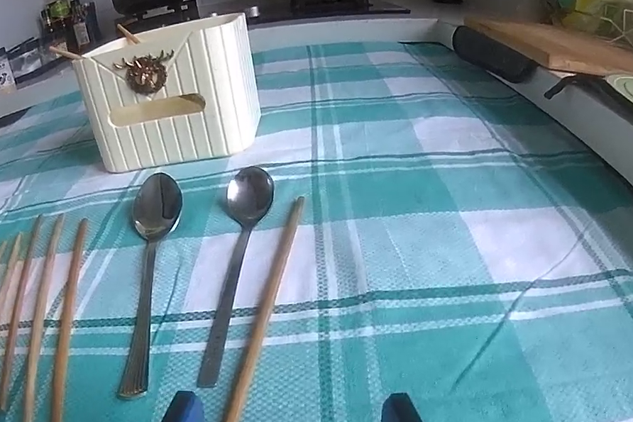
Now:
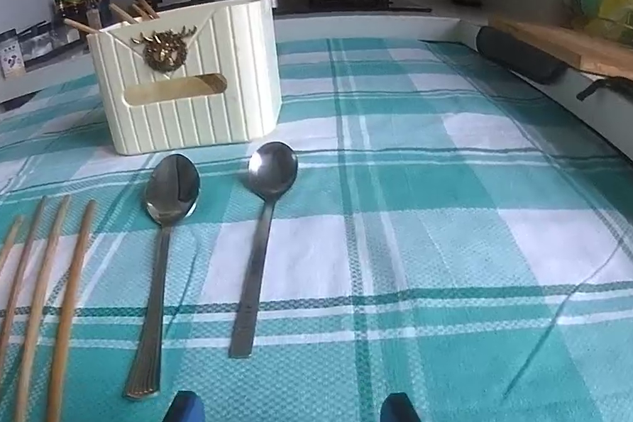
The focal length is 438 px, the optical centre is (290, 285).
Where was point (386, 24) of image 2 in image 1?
[365, 28]
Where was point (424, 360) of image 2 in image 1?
[379, 356]
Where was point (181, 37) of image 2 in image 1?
[160, 61]
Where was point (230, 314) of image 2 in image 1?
[209, 321]
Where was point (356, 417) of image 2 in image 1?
[317, 408]
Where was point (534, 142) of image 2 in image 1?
[502, 142]
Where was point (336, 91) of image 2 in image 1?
[314, 99]
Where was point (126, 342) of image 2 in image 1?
[119, 349]
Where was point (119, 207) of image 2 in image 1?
[109, 224]
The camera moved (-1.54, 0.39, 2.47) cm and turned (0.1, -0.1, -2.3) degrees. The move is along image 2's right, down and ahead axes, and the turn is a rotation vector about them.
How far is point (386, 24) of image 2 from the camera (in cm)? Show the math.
In image 1: (365, 28)
Lens distortion: too large to triangulate
Depth ≈ 68.4 cm
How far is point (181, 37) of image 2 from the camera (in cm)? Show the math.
In image 1: (160, 61)
Lens distortion: too large to triangulate
Depth ≈ 31.1 cm
